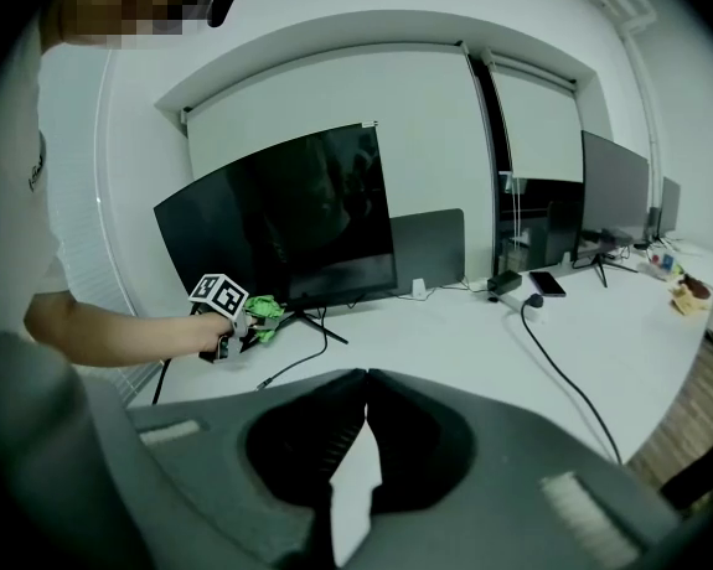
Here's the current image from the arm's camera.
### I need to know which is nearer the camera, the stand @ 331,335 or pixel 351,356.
Pixel 351,356

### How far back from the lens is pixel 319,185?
34.5 centimetres

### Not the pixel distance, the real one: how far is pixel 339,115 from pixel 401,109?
23.0 centimetres

